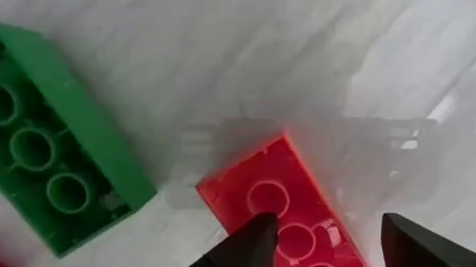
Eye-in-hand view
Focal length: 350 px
If a level laser beam moves upward across the image from its bottom, which of the orange block at pixel x=292, y=236 or the green block at pixel x=45, y=135 does it cross first?
(A) the green block
(B) the orange block
B
If a vertical crop line were drawn between the green block at pixel x=45, y=135 and the orange block at pixel x=292, y=236, which side, right or left, should you keep to retain the orange block at pixel x=292, y=236?
(A) left
(B) right
B
Excluding the object nearer the right edge of the view, which one remains, the orange block at pixel x=292, y=236 or the green block at pixel x=45, y=135?
(A) the green block
(B) the orange block
A
